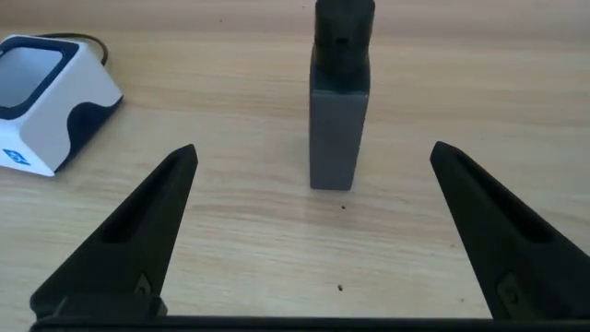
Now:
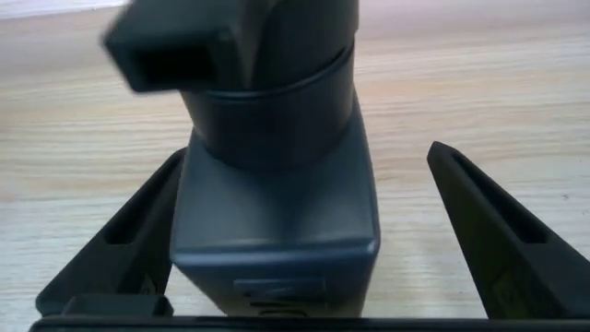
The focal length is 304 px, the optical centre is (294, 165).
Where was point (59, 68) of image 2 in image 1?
[176, 25]
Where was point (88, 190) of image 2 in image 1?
[216, 106]
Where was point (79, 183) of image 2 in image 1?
[210, 101]
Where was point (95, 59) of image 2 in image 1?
[202, 22]
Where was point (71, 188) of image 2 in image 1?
[205, 103]
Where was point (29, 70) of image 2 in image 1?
[154, 24]
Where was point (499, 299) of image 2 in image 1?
on the gripper
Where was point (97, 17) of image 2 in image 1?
out of view
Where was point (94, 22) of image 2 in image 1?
out of view
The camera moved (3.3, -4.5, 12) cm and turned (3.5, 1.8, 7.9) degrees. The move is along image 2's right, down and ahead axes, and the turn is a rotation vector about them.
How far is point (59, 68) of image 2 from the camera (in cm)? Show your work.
Match in image 1: (176, 25)
Lens distortion: small
Without the rotation = (176, 25) rotated by (-3.5, -1.8, -7.9) degrees = (151, 63)
Disparity in x = 151 - 59 = 92 px
Pixels from centre = 151 - 294 = -143 px
Depth = (focal length * move right - pixels from centre * move ahead) / disparity = (304 * 3.3 - (-143) * 12) / 92 = (1003.2 - (-1716)) / 92 = 2719.2 / 92 = 29.6 cm
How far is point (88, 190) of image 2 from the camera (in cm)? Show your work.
Match in image 1: (216, 106)
Lens distortion: small
Without the rotation = (216, 106) rotated by (-3.5, -1.8, -7.9) degrees = (200, 136)
Disparity in x = 200 - 88 = 112 px
Pixels from centre = 200 - 294 = -94 px
Depth = (focal length * move right - pixels from centre * move ahead) / disparity = (304 * 3.3 - (-94) * 12) / 112 = (1003.2 - (-1128)) / 112 = 2131.2 / 112 = 19.0 cm
